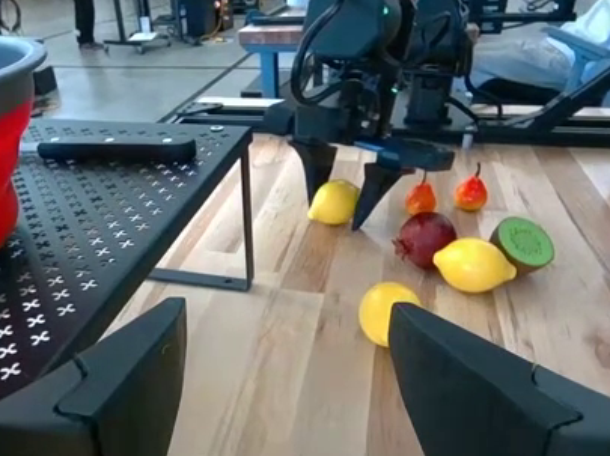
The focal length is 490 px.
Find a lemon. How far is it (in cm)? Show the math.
Pixel: (333, 202)
Edges: (327, 224), (341, 179)
Span in the image = sqrt((341 - 327)**2 + (224 - 179)**2) = 47 px
Physical span ~ 4.7 cm
Depth = focal length * physical span / span in the image = 490 * 4.7 / 47 = 49.0 cm
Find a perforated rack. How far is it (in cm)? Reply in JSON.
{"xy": [142, 197], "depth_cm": 26.4}
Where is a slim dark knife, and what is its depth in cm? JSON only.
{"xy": [118, 148], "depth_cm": 30.5}
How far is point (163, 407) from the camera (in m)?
0.09
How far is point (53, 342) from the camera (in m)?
0.17
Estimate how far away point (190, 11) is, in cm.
531.5
